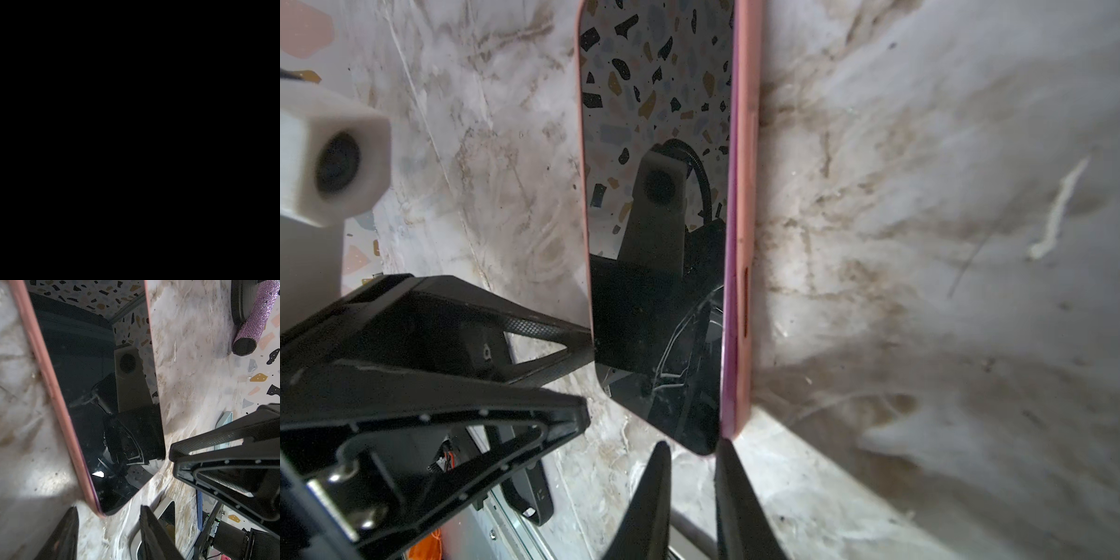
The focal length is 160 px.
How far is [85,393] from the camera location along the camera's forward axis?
0.075 metres

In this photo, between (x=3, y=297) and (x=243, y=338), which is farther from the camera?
(x=243, y=338)

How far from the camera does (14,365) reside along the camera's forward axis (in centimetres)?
5.8

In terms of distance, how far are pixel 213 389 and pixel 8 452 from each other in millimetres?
298

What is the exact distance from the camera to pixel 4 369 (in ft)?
0.180

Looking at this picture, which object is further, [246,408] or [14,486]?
[246,408]

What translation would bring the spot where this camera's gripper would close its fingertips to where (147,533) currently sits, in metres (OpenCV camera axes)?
(0.022, -0.003, -0.013)

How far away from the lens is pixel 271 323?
575 mm

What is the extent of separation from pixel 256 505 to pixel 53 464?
0.452 feet

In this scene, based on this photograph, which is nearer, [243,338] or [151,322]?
[151,322]

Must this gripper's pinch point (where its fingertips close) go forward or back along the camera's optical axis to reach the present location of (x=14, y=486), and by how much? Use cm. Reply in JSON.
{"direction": "back", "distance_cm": 2.9}

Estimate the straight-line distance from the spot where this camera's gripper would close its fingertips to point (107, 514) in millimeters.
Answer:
8

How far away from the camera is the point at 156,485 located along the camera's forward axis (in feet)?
0.565

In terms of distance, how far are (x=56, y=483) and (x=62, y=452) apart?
0.016 metres

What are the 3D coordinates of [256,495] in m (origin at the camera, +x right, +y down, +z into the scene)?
(0.082, 0.052, 0.131)

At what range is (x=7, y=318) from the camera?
0.055 metres

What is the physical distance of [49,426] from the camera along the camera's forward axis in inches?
2.84

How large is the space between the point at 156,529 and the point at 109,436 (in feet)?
0.163

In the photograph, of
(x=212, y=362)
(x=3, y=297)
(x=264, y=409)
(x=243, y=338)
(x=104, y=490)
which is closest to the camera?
(x=3, y=297)

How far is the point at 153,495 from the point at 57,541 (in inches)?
4.80

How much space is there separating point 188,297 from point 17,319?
16.9 cm

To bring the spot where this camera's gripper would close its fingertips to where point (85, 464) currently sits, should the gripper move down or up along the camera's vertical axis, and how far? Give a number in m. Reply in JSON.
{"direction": "up", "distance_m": 0.032}

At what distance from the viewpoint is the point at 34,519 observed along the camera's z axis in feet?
0.229

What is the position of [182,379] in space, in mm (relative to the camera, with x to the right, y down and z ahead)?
(44, -41, 189)

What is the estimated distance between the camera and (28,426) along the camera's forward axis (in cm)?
6.4

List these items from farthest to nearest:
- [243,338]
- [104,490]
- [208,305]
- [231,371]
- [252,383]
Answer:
[252,383] → [231,371] → [243,338] → [208,305] → [104,490]

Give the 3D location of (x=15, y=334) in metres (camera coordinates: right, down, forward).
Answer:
(-0.051, -0.033, 0.057)
